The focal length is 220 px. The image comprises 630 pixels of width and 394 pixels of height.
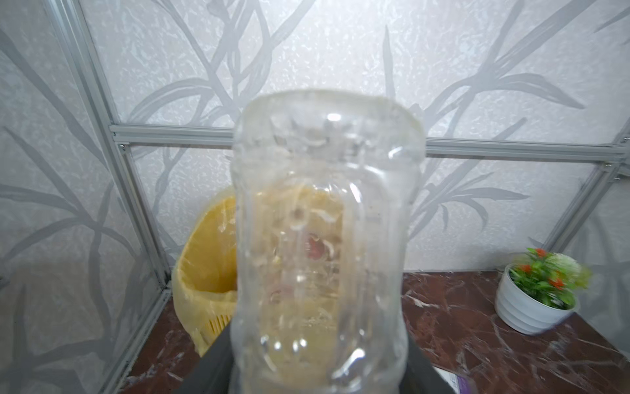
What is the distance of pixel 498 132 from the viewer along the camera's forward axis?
1.765 ft

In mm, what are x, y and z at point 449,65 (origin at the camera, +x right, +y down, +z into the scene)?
(286, -258, 466)

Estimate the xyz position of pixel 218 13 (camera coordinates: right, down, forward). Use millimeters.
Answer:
(-174, -312, 402)

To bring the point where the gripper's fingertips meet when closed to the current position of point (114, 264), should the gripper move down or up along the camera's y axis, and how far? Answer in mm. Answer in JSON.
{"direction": "down", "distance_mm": 94}

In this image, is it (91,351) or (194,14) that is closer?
(194,14)

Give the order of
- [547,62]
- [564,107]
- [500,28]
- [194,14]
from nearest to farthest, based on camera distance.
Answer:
[194,14]
[500,28]
[547,62]
[564,107]

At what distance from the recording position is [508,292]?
0.543 m

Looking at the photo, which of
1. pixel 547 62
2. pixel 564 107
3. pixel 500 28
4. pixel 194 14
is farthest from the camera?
pixel 564 107

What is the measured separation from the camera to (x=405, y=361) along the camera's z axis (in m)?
0.065

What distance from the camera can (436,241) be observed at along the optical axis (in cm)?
68.6

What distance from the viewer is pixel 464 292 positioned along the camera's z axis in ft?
2.104

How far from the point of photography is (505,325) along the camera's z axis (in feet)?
1.853

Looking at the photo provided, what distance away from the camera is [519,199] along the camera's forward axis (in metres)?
0.632

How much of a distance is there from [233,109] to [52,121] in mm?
293

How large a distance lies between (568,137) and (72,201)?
3.631 ft

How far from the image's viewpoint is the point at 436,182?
1.954ft

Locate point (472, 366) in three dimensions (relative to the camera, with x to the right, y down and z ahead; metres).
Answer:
(0.347, 0.347, 0.479)

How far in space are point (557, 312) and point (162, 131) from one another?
2.985 feet

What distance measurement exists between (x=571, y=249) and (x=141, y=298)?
4.076 ft

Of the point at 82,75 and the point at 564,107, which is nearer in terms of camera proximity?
the point at 82,75

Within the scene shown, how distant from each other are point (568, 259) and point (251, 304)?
30.58 inches

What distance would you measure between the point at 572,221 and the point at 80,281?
1.233 metres

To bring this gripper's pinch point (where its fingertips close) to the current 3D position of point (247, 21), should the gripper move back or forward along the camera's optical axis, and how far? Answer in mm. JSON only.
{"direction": "forward", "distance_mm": 317}

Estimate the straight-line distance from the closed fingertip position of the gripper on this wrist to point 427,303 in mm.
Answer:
641

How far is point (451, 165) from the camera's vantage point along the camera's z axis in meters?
0.574

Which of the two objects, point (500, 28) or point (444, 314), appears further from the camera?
point (444, 314)

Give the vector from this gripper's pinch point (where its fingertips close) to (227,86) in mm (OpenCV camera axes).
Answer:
(-179, -263, 363)
